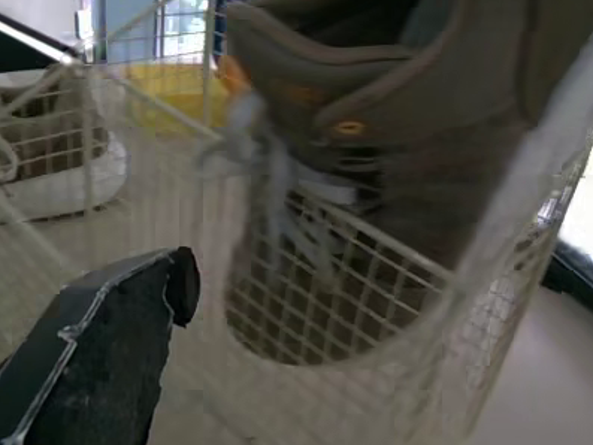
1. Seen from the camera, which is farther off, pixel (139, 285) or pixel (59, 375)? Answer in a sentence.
I'd go with pixel (139, 285).
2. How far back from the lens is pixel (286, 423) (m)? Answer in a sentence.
I'd estimate 0.373 m.
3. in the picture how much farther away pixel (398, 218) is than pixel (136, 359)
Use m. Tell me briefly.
0.108 m, approximately.
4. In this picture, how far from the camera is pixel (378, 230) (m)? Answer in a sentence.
The depth is 0.193 m.
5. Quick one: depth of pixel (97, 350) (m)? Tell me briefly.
Roughly 0.073 m.
